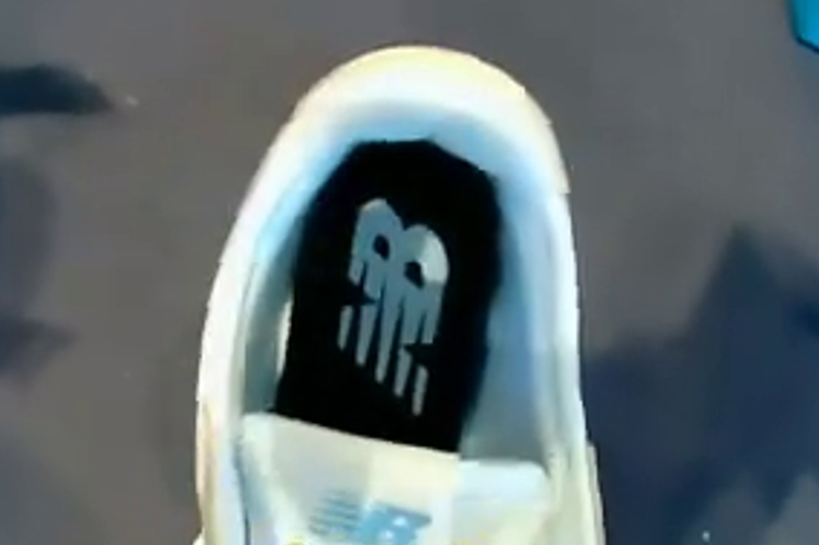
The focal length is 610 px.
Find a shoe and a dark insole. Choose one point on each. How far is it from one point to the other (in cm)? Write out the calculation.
Shoe: at (387, 350), depth: about 17.6 cm
Dark insole: at (402, 235), depth: about 17.3 cm
Gap across the image: about 3.3 cm
Depth gap = 17.6 - 17.3 = 0.3 cm
Total distance = sqrt(gap across the image^2 + depth gap^2) = sqrt(3.3^2 + 0.3^2) = 3.3 cm
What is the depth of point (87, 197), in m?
0.210
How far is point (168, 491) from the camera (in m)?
0.217
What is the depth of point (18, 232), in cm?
20.9
